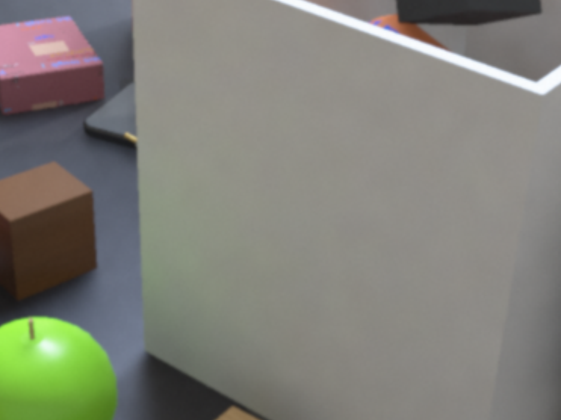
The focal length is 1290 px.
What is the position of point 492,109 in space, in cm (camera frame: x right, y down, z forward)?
(7.7, -3.7, 47.2)

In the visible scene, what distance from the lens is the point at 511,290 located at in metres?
0.503

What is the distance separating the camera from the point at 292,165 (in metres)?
0.550

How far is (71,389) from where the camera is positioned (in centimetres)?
56.5

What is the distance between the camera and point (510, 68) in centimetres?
81.6

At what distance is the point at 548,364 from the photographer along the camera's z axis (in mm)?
575

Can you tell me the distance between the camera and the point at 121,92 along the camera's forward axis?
2.953 feet

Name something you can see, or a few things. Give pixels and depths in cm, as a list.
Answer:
- block (37, 230): 69.6 cm
- box (38, 65): 88.8 cm

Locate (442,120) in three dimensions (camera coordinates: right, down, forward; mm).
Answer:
(61, -34, 489)

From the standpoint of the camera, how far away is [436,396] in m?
0.552

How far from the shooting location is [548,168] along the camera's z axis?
19.13 inches

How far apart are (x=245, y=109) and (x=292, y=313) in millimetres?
99
